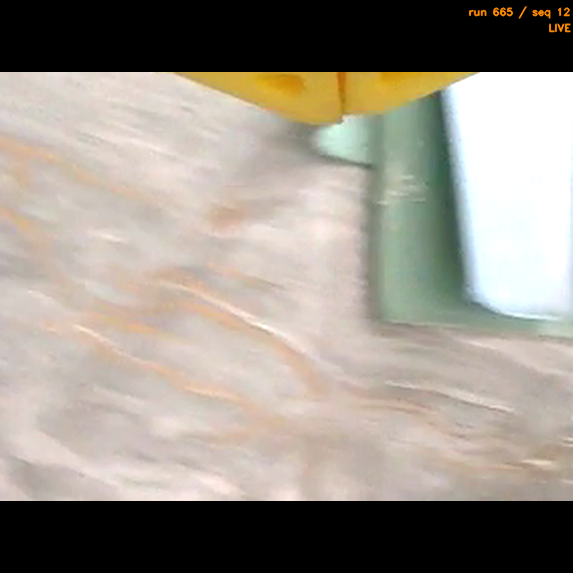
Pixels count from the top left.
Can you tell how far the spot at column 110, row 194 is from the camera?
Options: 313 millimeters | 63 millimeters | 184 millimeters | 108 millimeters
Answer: 184 millimeters
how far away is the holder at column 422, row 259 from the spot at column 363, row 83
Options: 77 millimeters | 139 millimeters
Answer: 139 millimeters
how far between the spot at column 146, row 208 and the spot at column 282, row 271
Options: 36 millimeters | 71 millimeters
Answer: 36 millimeters
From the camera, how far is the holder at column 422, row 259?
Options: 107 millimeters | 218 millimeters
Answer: 218 millimeters
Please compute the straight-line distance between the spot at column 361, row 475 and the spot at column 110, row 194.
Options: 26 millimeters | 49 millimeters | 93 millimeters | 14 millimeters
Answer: 93 millimeters
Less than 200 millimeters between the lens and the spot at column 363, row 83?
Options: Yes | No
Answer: Yes
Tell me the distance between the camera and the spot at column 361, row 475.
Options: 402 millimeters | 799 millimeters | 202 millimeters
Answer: 202 millimeters
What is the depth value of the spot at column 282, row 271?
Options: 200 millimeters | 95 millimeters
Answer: 200 millimeters
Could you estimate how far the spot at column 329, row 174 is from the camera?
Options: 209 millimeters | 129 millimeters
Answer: 209 millimeters
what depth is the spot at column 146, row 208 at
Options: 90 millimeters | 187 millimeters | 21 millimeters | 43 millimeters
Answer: 187 millimeters
